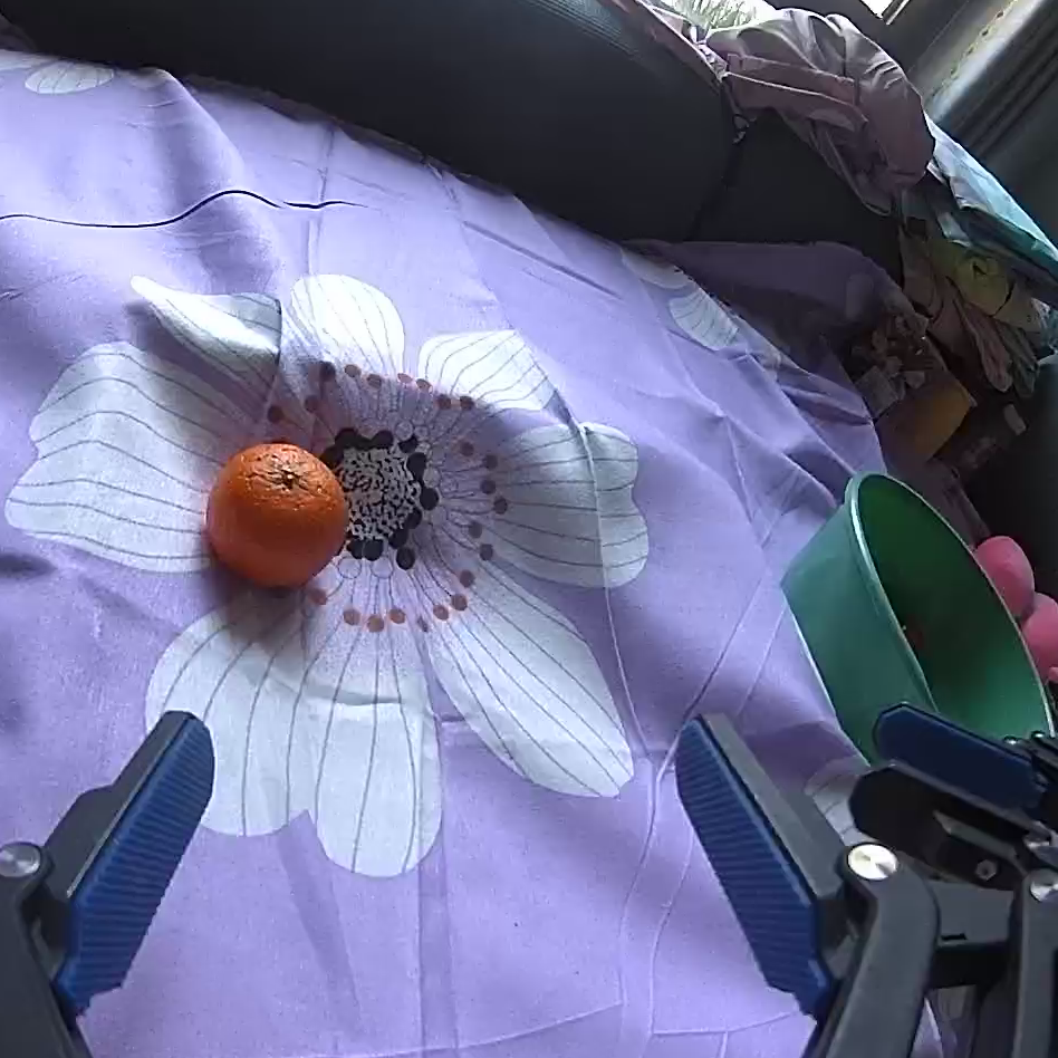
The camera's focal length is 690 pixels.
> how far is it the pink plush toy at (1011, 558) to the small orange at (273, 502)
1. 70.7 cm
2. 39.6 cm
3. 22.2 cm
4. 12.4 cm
1
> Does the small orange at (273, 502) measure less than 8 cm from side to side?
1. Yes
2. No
1
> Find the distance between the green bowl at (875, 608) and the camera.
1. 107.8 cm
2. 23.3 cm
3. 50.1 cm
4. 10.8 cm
2
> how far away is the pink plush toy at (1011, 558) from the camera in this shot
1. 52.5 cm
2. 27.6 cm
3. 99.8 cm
1
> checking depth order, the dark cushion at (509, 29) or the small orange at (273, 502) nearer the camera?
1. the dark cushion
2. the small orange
2
